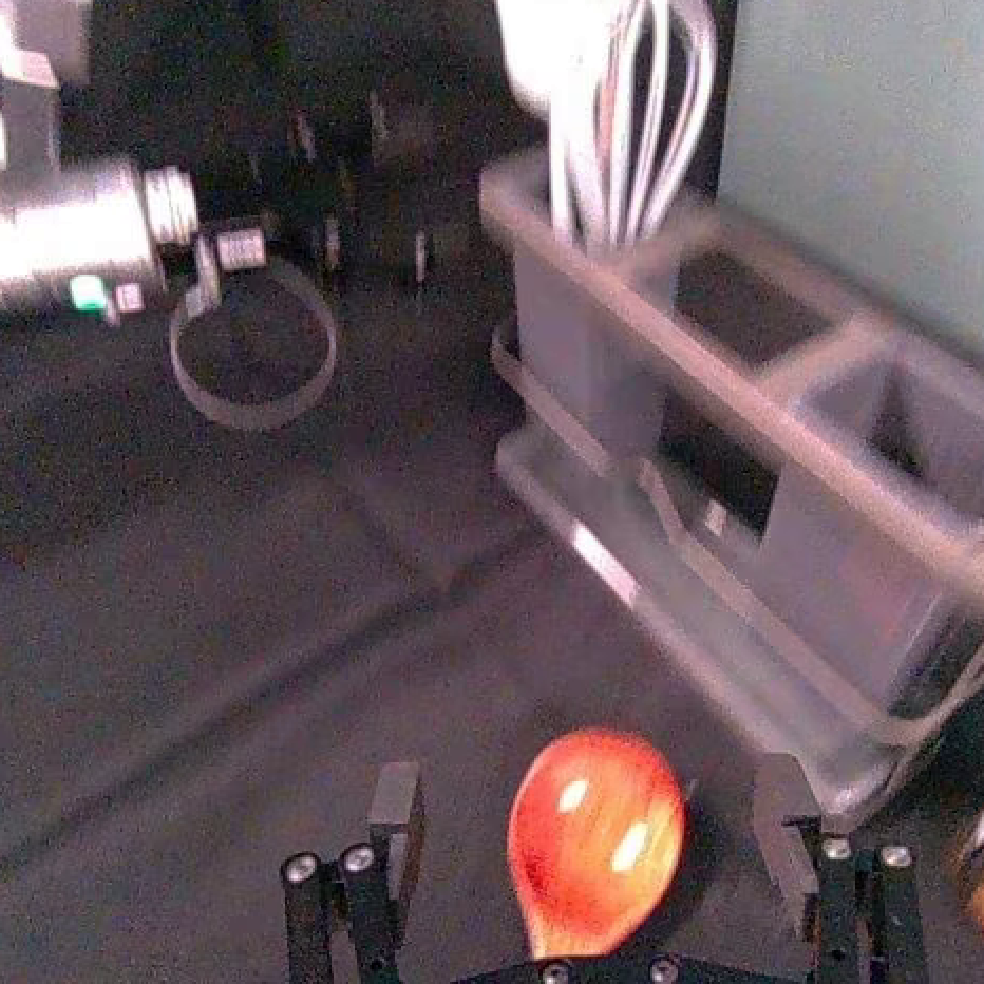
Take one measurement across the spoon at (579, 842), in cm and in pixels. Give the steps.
Actual size ≈ 6.3 cm
Endpoints: (507, 842), (687, 842)
Size in the image = 687 - 507 = 180 px
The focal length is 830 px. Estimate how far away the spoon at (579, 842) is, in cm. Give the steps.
Distance from the camera = focal length * actual size / size in the image = 830 * 6.3 / 180 = 29.1 cm
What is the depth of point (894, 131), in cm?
78.9
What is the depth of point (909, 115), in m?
0.769
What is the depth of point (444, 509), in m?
0.425
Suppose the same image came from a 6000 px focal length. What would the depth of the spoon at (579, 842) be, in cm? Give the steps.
Distance from the camera = focal length * actual size / size in the image = 6000 * 6.3 / 180 = 210.0 cm
